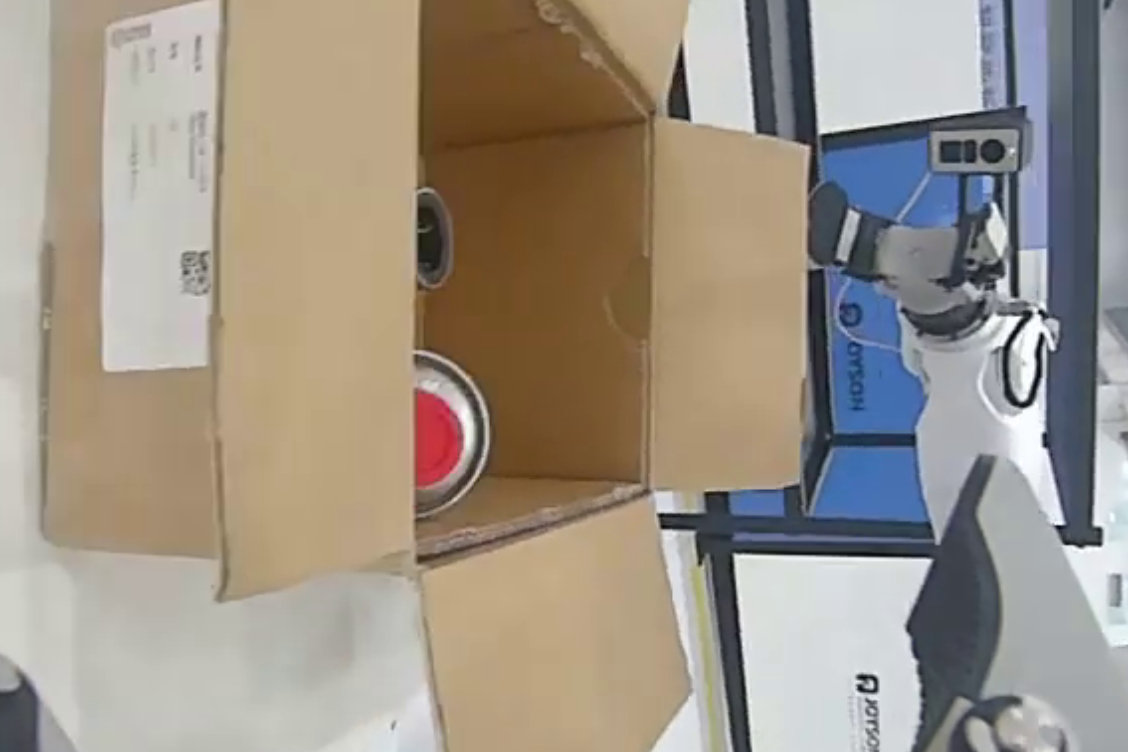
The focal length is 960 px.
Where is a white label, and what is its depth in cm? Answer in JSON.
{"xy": [158, 62], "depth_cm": 34.0}
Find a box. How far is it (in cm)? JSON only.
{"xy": [388, 4], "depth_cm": 25.8}
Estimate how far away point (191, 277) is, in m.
0.33
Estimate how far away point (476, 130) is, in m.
0.59
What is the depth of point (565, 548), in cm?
40.9
